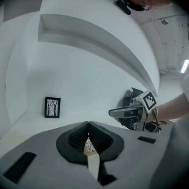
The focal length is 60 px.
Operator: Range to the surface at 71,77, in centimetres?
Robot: 38.7 centimetres
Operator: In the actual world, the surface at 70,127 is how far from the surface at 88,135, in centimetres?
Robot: 4.7 centimetres
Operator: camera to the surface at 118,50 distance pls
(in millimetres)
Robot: 495 millimetres
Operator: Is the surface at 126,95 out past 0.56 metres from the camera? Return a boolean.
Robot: true
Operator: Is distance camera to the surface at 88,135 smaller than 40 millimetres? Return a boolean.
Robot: false
